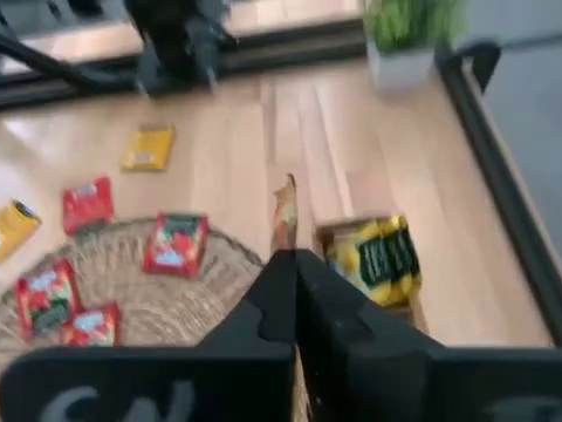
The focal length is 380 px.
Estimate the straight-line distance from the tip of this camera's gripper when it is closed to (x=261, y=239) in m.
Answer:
0.319

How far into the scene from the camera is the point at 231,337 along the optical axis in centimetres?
6.0

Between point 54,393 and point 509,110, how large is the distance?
171.1cm

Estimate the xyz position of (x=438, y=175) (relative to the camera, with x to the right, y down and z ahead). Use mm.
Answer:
(181, -41, 454)

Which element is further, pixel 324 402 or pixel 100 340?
pixel 100 340

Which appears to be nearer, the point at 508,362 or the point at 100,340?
the point at 508,362

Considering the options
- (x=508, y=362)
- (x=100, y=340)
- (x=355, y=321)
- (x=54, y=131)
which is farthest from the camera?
(x=54, y=131)

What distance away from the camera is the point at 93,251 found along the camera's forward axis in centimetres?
43.4

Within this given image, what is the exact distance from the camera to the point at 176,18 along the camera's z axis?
475 mm

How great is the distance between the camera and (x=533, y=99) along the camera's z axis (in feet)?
4.846

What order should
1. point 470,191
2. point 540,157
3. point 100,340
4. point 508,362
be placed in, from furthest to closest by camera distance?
1. point 540,157
2. point 470,191
3. point 100,340
4. point 508,362

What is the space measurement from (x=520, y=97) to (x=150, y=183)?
1.512 metres

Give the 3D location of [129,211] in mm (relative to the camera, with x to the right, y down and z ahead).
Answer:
(-192, 1, 463)

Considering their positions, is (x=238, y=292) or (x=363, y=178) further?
(x=363, y=178)

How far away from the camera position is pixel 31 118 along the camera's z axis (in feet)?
1.880

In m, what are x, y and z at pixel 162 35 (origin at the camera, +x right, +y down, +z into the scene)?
(-0.158, -0.233, 0.490)

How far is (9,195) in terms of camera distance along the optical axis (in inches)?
19.49

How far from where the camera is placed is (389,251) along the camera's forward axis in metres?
0.336

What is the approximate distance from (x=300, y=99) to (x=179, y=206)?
0.229 m

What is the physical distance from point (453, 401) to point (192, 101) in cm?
57.2

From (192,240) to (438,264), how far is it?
26.3 centimetres

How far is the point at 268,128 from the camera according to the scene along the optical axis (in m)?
0.515

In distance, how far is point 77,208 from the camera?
469 mm

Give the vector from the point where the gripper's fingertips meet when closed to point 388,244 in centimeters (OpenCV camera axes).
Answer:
(9.1, 1.1, 22.9)

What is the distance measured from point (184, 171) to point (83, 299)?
196 millimetres

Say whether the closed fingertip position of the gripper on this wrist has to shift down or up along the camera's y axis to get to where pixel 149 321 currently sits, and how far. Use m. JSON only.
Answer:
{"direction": "down", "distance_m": 0.098}

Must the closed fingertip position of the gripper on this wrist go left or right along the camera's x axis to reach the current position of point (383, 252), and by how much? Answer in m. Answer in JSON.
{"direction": "right", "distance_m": 0.087}
